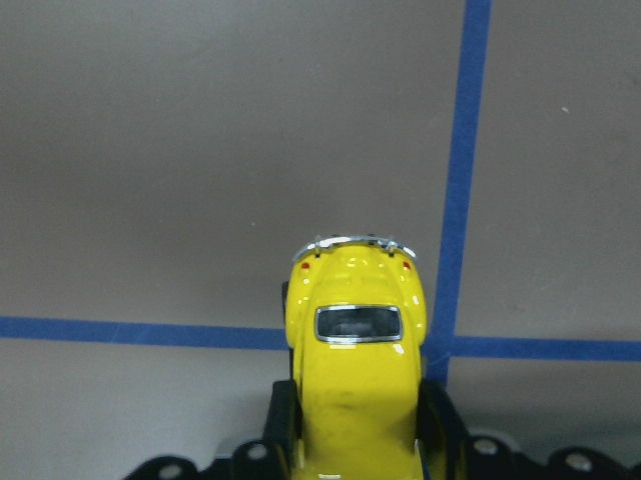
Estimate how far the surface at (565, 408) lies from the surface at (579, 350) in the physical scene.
29 mm.

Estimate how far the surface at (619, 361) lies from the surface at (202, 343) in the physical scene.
185 mm.

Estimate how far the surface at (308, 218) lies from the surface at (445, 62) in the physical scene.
82 mm.

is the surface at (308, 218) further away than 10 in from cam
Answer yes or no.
No.

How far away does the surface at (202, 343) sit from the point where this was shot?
201 mm.

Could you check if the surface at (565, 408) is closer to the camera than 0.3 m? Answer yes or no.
Yes.

